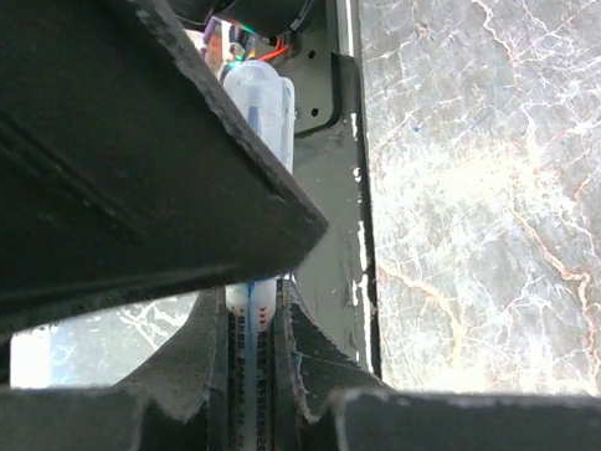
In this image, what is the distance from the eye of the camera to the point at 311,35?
1.186 feet

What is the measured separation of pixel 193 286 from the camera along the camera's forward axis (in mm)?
84

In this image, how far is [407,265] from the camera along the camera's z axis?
0.312 meters

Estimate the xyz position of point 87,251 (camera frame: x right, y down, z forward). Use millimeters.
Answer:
(-29, 4, 71)

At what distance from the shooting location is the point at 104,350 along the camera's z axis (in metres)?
0.529

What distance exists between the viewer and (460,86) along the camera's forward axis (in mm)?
298

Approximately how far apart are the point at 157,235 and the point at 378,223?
25.8 cm

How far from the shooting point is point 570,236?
25.6 cm

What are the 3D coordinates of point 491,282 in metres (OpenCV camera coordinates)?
(0.096, 0.029, 0.279)

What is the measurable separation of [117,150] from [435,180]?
25.6cm

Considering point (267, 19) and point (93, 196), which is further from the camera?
point (267, 19)

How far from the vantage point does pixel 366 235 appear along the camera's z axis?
33.3cm

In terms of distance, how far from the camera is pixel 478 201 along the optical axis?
28.6cm

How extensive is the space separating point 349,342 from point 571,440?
0.307 metres

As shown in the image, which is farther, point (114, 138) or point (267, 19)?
point (267, 19)

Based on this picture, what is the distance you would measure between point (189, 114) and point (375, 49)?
0.940ft

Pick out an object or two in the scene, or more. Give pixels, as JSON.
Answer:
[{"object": "pen", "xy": [252, 401]}]

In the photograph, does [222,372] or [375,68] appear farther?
[375,68]
